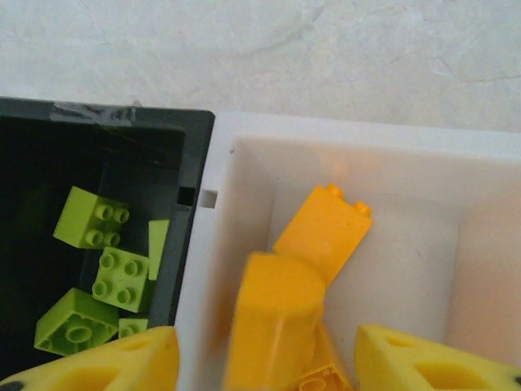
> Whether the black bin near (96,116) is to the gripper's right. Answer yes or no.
no
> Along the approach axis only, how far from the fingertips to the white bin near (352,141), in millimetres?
51 millimetres in the pointing direction.
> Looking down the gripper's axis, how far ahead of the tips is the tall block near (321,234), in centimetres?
The tall block near (321,234) is 7 centimetres ahead.
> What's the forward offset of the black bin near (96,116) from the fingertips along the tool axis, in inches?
About 3 inches along the axis.
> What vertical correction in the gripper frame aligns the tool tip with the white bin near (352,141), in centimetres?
It's 4 centimetres up.
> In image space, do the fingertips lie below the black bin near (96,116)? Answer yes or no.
Yes.
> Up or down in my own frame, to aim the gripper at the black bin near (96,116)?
It's up.
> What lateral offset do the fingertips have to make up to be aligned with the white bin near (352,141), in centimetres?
From here, 3 centimetres to the right.
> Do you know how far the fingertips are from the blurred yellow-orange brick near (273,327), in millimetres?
23 millimetres away.
